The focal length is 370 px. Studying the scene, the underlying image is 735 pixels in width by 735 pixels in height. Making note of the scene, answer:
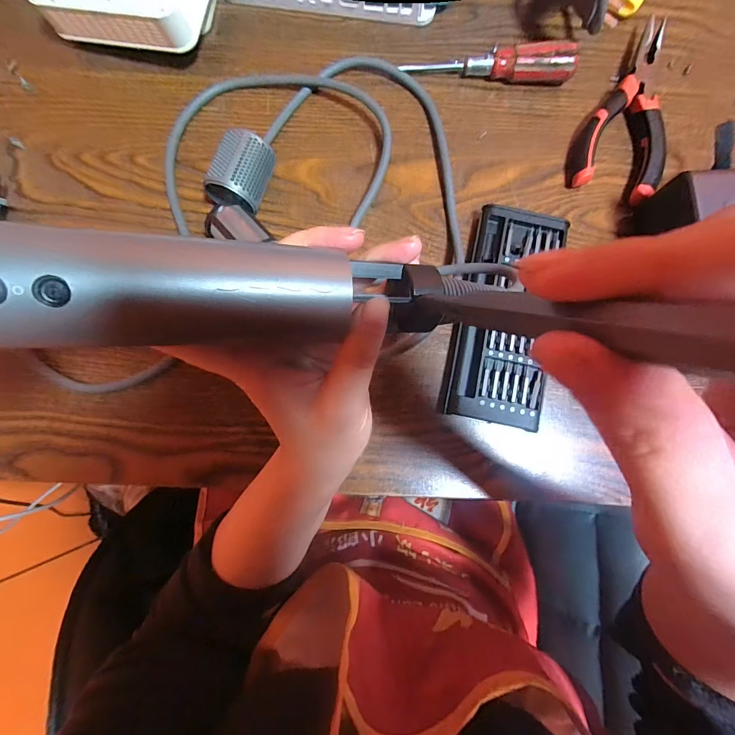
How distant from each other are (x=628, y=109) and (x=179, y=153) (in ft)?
1.139

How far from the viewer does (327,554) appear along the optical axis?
1.140ft

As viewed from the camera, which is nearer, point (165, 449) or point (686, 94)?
point (165, 449)

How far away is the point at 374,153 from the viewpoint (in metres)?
0.287

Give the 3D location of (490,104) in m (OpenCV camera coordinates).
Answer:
(0.098, -0.209, 0.297)

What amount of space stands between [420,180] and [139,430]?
10.80 inches

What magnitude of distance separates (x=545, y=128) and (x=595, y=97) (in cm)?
5.2

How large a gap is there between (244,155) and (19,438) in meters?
0.244

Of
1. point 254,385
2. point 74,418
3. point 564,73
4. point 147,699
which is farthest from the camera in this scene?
point 564,73

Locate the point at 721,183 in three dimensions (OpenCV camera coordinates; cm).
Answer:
(22.1, -11.5, 23.3)

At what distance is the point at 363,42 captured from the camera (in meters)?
0.302

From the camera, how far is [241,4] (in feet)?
0.981

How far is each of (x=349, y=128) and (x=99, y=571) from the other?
526 millimetres

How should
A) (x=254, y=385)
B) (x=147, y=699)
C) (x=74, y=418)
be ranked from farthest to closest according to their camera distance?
1. (x=74, y=418)
2. (x=147, y=699)
3. (x=254, y=385)

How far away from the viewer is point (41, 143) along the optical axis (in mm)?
278

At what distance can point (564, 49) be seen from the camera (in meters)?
0.281

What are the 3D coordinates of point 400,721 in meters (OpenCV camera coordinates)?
(0.016, 0.173, 0.182)

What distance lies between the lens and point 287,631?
0.252 m

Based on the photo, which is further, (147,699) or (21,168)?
(21,168)

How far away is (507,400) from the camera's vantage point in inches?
10.02

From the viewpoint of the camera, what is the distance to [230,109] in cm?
29.2

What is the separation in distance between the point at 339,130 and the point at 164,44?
0.441 ft

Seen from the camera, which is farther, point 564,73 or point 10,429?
point 564,73
